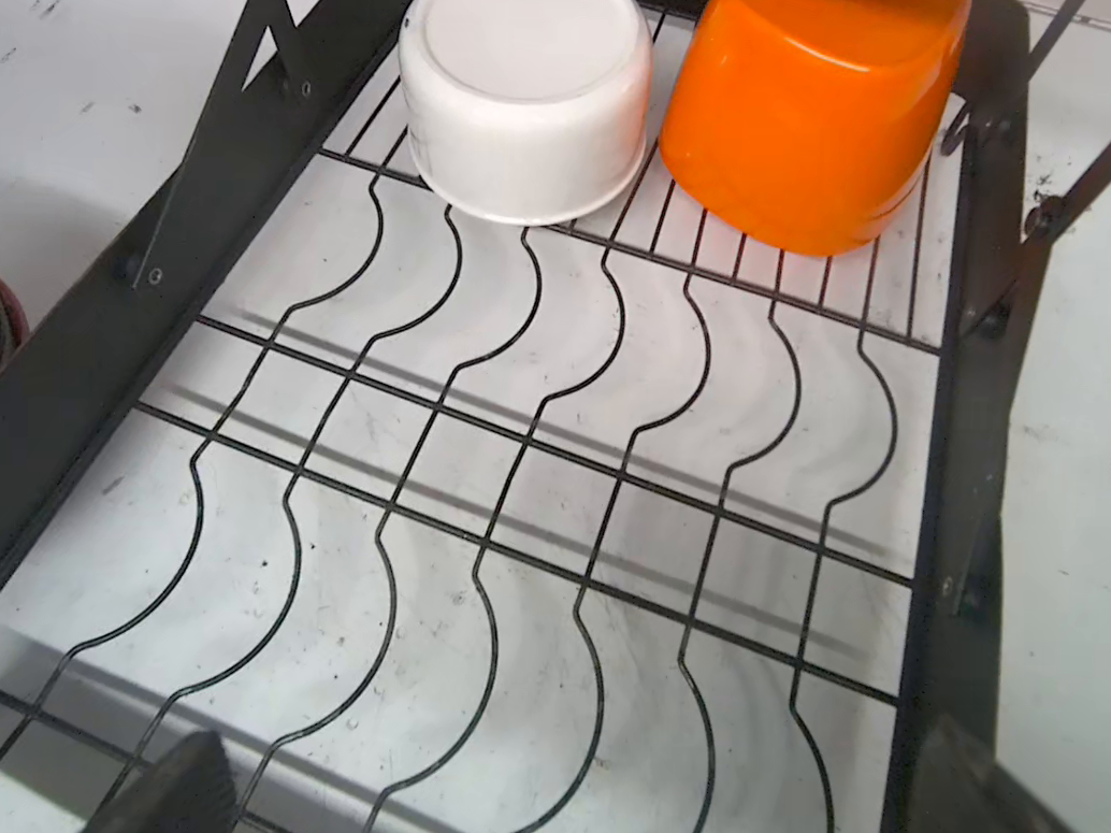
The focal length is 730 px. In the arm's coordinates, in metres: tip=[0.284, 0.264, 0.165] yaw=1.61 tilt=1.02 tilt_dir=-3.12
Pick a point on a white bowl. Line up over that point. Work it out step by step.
White bowl: pixel (523, 40)
Spot straight below the gripper: (548, 801)
Gap right in the picture: about -0.014 m
Gap up in the picture: about 0.238 m
Picture right, in the arm's axes = (cos(yaw), sin(yaw)) = (cos(1.61), sin(1.61)) = (-0.039, 0.999)
Picture up, in the arm's axes = (-sin(yaw), cos(yaw)) = (-0.999, -0.039)
Move = gap right * picture right + gap up * picture up = -0.014 * (-0.039, 0.999) + 0.238 * (-0.999, -0.039) = (-0.237, -0.023) m
Goal = tip + move = (0.284, 0.264) + (-0.237, -0.023) = (0.047, 0.241) m
Distance to move = sqrt((-0.237)^2 + (-0.023)^2) = 0.238 m
Lined up to begin with (within 0.02 m)? 0.238 >= 0.02, so no
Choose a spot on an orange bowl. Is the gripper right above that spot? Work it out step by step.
Orange bowl: pixel (809, 98)
Spot straight below the gripper: (548, 801)
Gap right in the picture: about 0.089 m
Gap up in the picture: about 0.199 m
Picture right, in the arm's axes = (cos(yaw), sin(yaw)) = (cos(1.61), sin(1.61)) = (-0.039, 0.999)
Picture up, in the arm's axes = (-sin(yaw), cos(yaw)) = (-0.999, -0.039)
Move = gap right * picture right + gap up * picture up = 0.089 * (-0.039, 0.999) + 0.199 * (-0.999, -0.039) = (-0.202, 0.081) m
Goal = tip + move = (0.284, 0.264) + (-0.202, 0.081) = (0.082, 0.345) m
Distance to move = sqrt((-0.202)^2 + 0.081^2) = 0.218 m
Lined up (within 0.02 m)? 0.218 >= 0.02, so no
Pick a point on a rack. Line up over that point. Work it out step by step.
Rack: pixel (351, 367)
Spot straight below the gripper: (548, 801)
Gap right in the picture: about -0.080 m
Gap up in the picture: about 0.139 m
Picture right, in the arm's axes = (cos(yaw), sin(yaw)) = (cos(1.61), sin(1.61)) = (-0.039, 0.999)
Picture up, in the arm's axes = (-sin(yaw), cos(yaw)) = (-0.999, -0.039)
Move = gap right * picture right + gap up * picture up = -0.080 * (-0.039, 0.999) + 0.139 * (-0.999, -0.039) = (-0.136, -0.085) m
Goal = tip + move = (0.284, 0.264) + (-0.136, -0.085) = (0.148, 0.179) m
Distance to move = sqrt((-0.136)^2 + (-0.085)^2) = 0.160 m
Lined up to begin with (within 0.02 m)? 0.160 >= 0.02, so no
